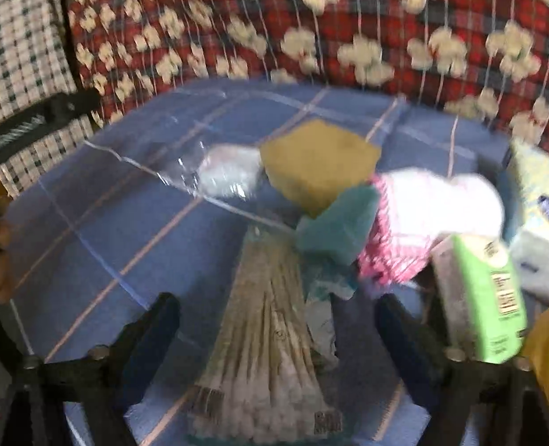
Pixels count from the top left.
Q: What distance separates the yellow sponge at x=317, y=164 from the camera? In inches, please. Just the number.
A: 6.5
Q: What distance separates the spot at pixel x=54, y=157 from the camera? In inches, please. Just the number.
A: 26.0
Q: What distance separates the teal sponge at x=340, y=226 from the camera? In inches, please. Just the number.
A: 4.7
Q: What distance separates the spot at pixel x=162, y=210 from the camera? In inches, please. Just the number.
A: 8.1
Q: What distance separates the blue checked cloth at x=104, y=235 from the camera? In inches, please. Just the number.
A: 7.5
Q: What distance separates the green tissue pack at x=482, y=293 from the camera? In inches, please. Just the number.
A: 3.7
